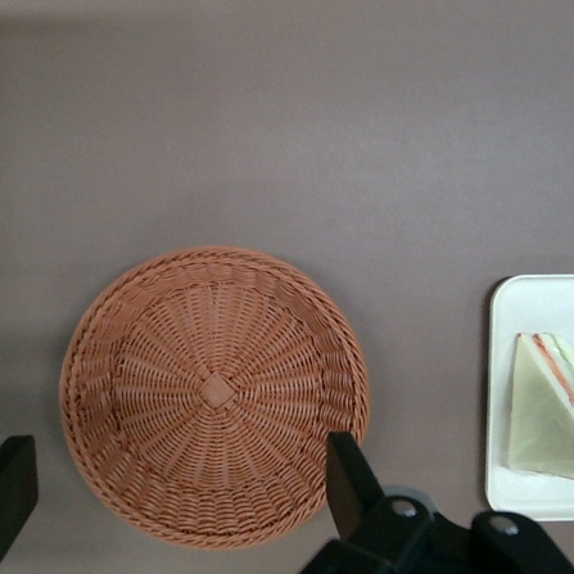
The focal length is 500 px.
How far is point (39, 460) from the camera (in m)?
0.53
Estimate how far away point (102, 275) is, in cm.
51.8
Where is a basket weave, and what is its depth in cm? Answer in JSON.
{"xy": [213, 367], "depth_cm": 51.2}
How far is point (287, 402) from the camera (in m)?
0.51
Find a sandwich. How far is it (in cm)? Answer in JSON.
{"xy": [561, 432], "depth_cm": 49.0}
